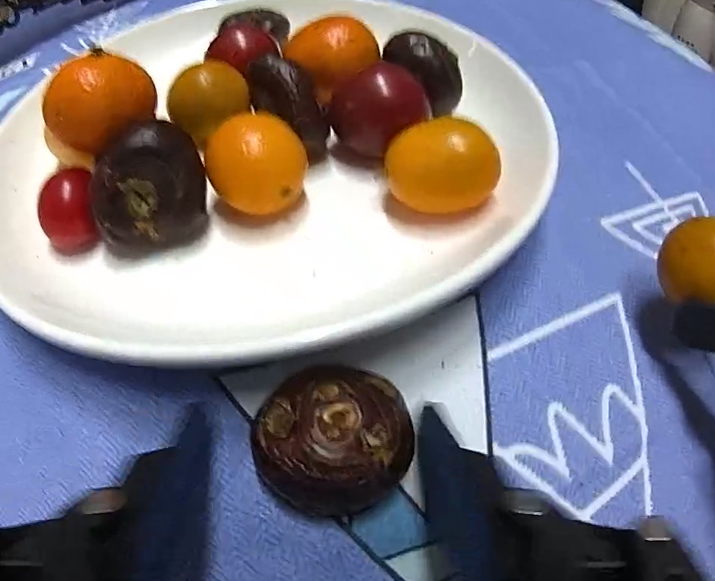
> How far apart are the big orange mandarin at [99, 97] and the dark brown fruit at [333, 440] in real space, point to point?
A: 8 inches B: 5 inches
B: 5 inches
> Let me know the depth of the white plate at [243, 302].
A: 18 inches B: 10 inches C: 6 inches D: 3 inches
C: 6 inches
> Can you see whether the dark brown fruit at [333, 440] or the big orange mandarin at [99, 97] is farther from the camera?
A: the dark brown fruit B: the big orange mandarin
B: the big orange mandarin
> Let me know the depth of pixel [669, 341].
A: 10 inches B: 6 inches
B: 6 inches
